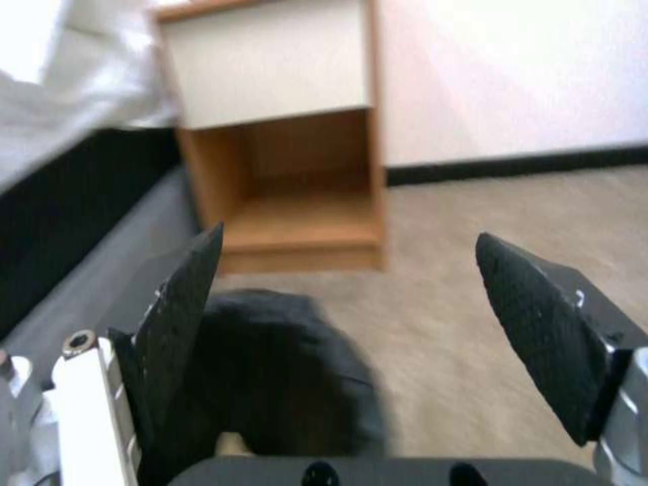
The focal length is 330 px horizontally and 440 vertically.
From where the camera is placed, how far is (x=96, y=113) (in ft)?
1.631

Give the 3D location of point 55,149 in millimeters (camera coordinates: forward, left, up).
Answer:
(457, 376, 98)

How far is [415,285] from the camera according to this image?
68.4 centimetres

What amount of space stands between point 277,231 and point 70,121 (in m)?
0.417

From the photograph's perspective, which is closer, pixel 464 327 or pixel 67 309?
pixel 67 309

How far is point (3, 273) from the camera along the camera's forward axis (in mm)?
425

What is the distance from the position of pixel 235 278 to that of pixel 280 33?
0.431 meters

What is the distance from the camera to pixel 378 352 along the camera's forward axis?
58.3 centimetres

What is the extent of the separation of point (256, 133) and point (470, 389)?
2.500 ft

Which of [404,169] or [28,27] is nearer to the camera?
[28,27]

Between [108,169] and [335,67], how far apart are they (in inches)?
17.07

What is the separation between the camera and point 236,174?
886 millimetres

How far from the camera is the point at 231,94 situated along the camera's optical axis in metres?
0.617

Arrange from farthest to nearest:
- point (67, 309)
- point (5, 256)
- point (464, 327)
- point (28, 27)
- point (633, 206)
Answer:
point (633, 206) > point (464, 327) > point (67, 309) > point (5, 256) > point (28, 27)

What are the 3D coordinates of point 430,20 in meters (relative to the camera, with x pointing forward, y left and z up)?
(0.801, -0.262, 0.407)

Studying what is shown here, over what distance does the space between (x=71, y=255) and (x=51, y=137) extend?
14.6 centimetres

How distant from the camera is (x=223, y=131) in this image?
82.1 centimetres

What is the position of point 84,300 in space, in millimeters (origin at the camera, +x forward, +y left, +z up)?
(499, 367, -67)

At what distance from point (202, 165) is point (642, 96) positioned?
1056 mm

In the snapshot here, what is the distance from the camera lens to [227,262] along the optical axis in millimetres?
793

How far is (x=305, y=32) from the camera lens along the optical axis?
55.1 cm

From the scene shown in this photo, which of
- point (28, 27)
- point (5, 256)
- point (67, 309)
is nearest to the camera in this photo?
point (28, 27)

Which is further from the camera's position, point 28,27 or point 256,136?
point 256,136
